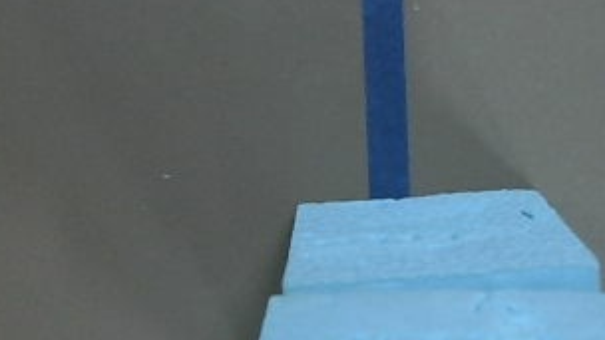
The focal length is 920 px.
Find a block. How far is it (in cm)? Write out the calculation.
Location: (460, 239)
Endpoints: (291, 243), (579, 241)
Size in pixels = √((579 - 291)² + (243 - 241)²) = 288 px
Actual size ≈ 5.9 cm
Distance = focal length × actual size / size in pixels = 920 × 5.9 / 288 = 18.8 cm
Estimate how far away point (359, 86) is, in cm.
21.8
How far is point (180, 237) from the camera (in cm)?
22.0
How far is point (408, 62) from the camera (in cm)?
21.9
